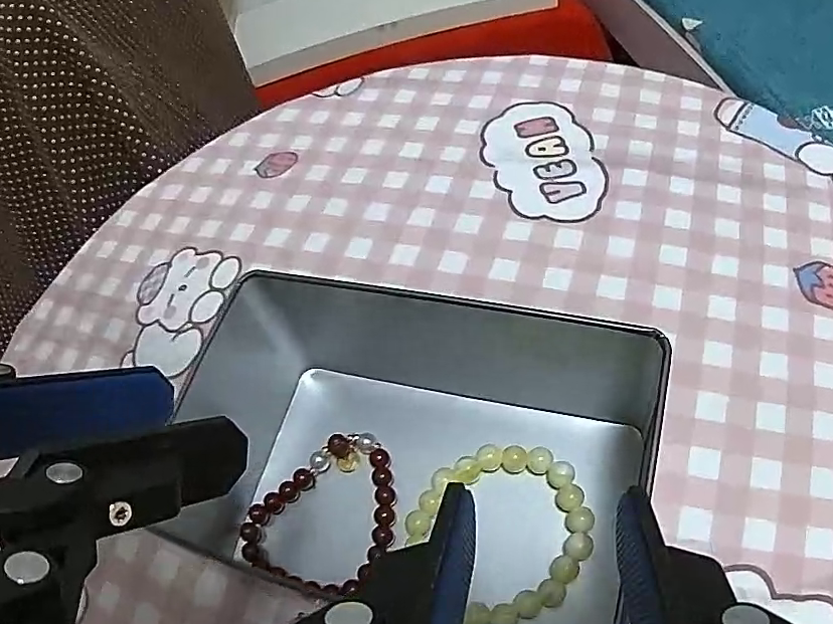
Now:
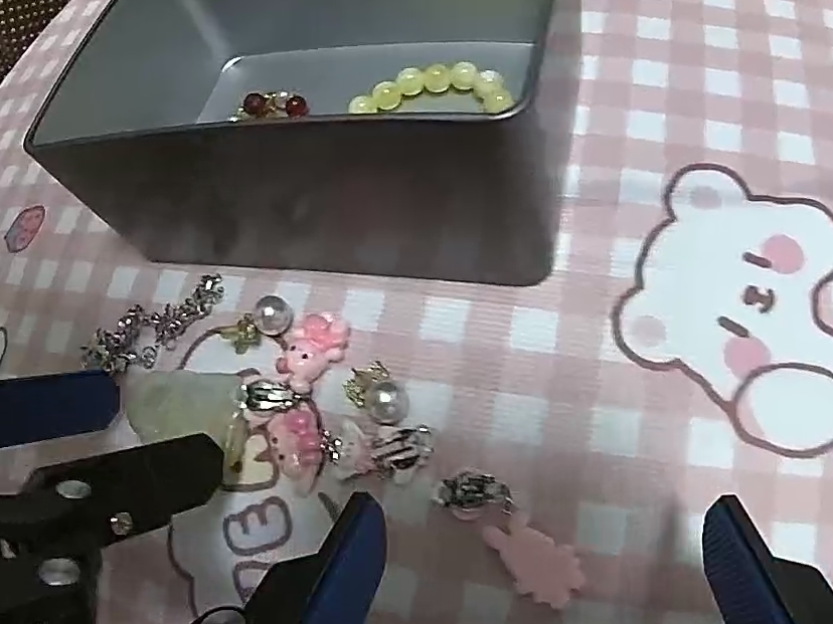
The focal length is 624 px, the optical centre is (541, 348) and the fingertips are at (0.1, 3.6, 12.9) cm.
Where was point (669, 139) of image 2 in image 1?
[713, 539]
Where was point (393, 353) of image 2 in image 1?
out of view
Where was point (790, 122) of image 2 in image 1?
[819, 515]
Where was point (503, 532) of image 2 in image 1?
out of view
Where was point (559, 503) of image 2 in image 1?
out of view
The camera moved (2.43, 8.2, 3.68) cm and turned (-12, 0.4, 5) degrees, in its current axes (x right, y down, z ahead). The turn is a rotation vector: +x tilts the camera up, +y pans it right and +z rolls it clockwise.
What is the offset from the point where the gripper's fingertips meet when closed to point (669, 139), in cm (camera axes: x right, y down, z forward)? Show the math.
Match in image 1: (713, 539)
Lens distortion: too large to triangulate
Depth ≈ 18.2 cm
Right of the camera ≈ 3.9 cm
Down from the camera ≈ -6.5 cm
From the fingertips = (right, down, depth) − fingertips = (3.9, -6.5, 18.2) − (0.1, 3.6, 12.9) = (3.8, -10.1, 5.3) cm
Between the fingers? no
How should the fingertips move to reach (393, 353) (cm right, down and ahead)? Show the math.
Match in image 1: out of view, so can't triangulate
Depth ≈ 16.4 cm
Right of the camera = (x − centre x) × depth ÷ focal length = (393 − 541) × 16.4 ÷ 624 = -3.9 cm
Down from the camera = (y − centre y) × depth ÷ focal length = (353 − 348) × 16.4 ÷ 624 = 0.1 cm
From the fingertips = (right, down, depth) − fingertips = (-3.9, 0.1, 16.4) − (0.1, 3.6, 12.9) = (-4.0, -3.5, 3.5) cm
Between the fingers? no
